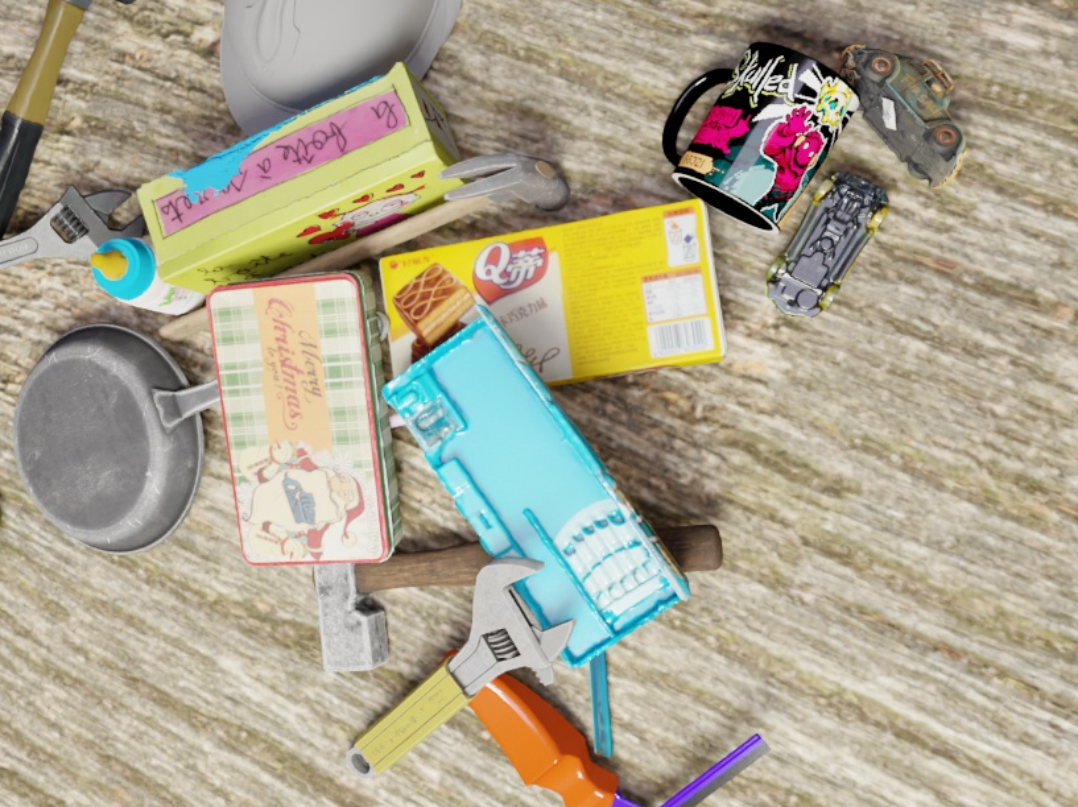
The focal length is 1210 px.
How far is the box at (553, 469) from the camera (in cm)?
76.5
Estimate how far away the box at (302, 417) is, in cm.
85.2
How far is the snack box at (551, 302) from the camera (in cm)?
86.1
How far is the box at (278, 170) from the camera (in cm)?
88.6
